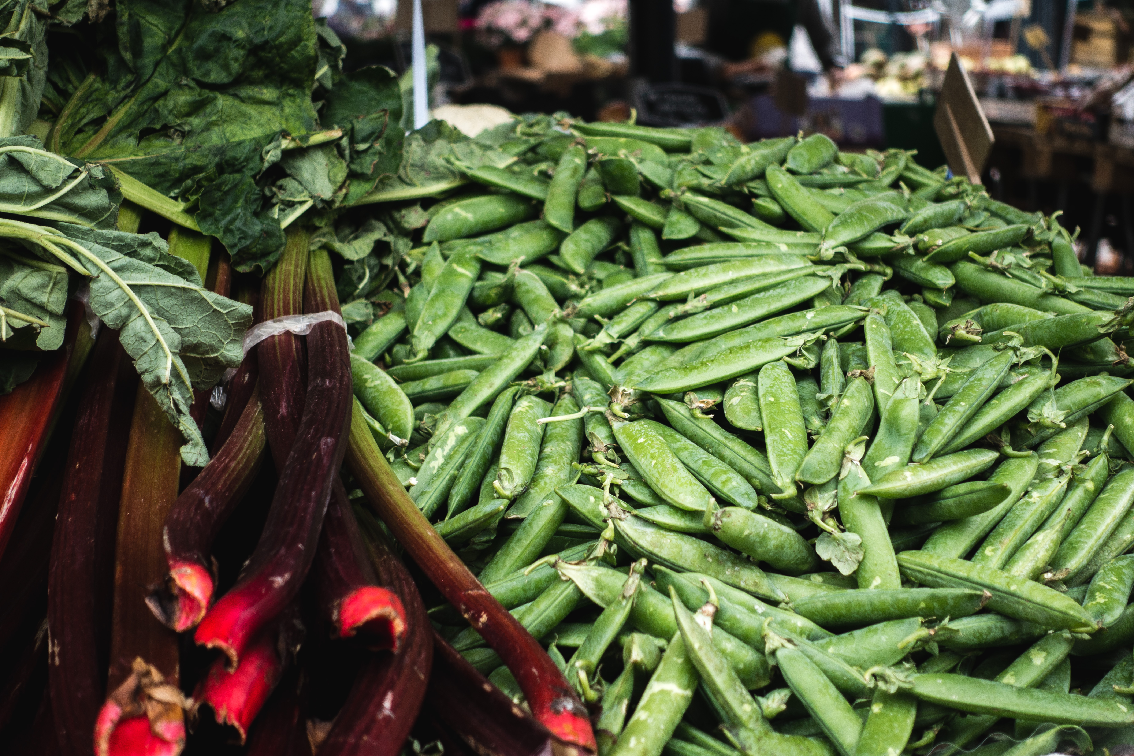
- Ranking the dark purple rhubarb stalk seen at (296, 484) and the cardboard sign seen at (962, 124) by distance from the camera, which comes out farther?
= cardboard sign
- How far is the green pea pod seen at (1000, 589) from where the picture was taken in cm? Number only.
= 36
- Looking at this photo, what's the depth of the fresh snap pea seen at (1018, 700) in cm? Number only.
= 34
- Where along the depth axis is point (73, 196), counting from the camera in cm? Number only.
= 42
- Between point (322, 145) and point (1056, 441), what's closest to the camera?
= point (1056, 441)
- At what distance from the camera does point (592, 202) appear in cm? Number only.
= 61
